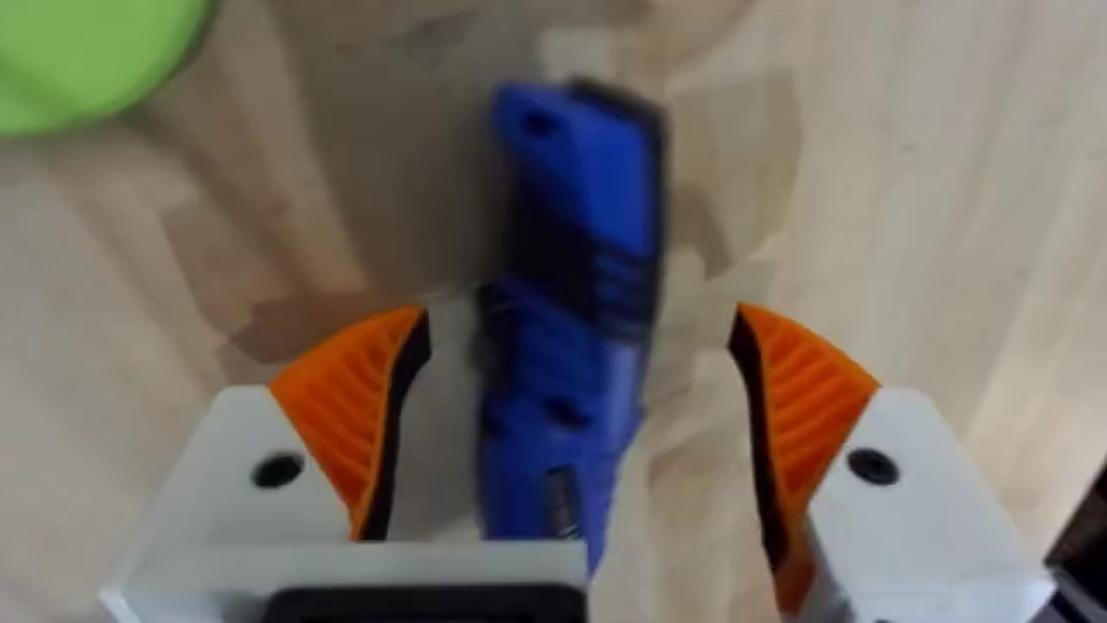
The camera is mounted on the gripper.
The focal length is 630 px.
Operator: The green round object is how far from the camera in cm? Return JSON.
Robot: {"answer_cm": 11.3}
